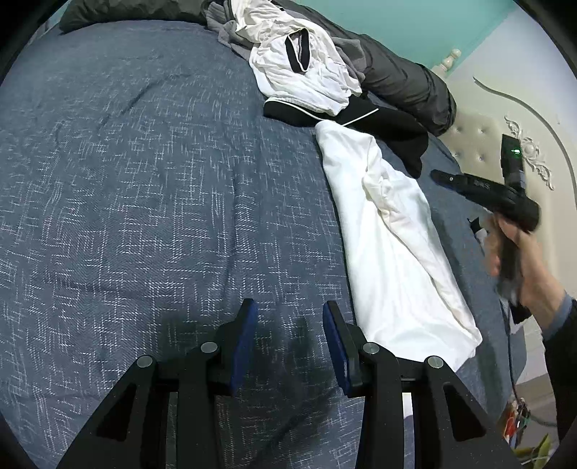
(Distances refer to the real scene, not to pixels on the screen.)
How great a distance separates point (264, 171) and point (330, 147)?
0.334 feet

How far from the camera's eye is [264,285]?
0.154 metres

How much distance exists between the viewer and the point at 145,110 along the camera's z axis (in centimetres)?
16.2

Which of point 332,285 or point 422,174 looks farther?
point 422,174

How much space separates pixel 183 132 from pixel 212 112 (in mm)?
56

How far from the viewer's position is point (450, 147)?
768 mm

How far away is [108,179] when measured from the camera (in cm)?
12.0

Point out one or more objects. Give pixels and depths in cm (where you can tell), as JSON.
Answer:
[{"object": "blue bedspread", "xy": [144, 201], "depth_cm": 13.0}, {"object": "cream padded headboard", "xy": [479, 137]}, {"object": "long white garment", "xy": [392, 245], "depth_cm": 23.7}, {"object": "dark grey jacket", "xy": [407, 83], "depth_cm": 64.0}, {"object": "black garment", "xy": [390, 133], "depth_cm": 39.9}]

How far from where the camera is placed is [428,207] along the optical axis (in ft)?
1.168

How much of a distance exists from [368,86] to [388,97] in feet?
0.369

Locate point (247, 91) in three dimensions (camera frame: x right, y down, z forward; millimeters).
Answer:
(-60, -224, 265)

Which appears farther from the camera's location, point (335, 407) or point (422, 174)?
point (422, 174)

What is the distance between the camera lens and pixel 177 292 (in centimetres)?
12.1

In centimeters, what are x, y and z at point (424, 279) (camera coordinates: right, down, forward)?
(17.7, 4.5, 24.6)

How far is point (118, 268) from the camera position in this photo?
0.106m

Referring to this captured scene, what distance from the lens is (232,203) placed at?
6.59 inches

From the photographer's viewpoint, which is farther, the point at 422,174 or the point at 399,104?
the point at 399,104

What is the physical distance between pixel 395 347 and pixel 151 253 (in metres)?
0.214
